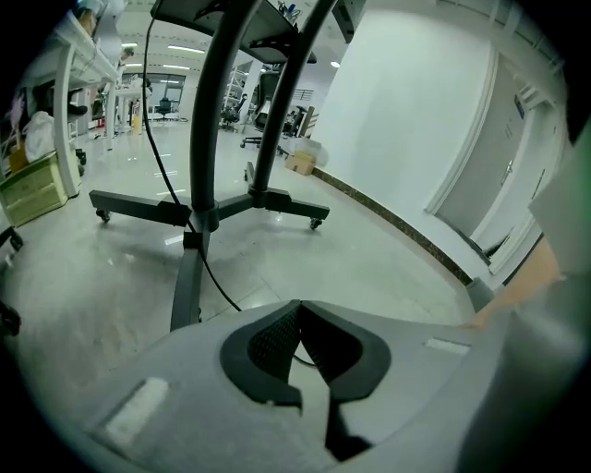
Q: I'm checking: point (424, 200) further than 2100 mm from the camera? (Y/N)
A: N
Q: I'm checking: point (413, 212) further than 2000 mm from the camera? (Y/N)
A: N
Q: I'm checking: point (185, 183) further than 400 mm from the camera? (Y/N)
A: Y
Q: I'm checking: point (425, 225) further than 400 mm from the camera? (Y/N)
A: Y
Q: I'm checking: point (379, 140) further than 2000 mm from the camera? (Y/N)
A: N
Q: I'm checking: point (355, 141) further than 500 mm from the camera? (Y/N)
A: Y
